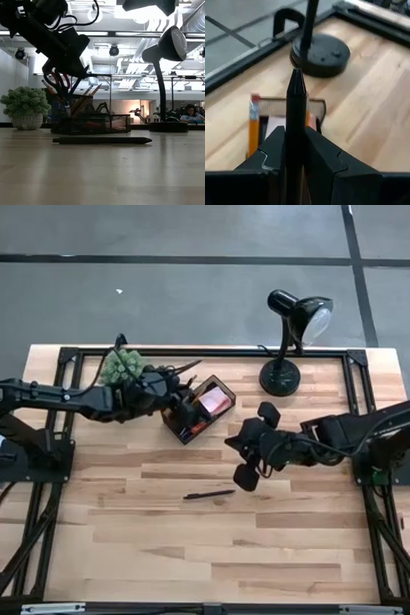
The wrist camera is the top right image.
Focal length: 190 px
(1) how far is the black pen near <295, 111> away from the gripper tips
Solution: Estimated at 24 millimetres.
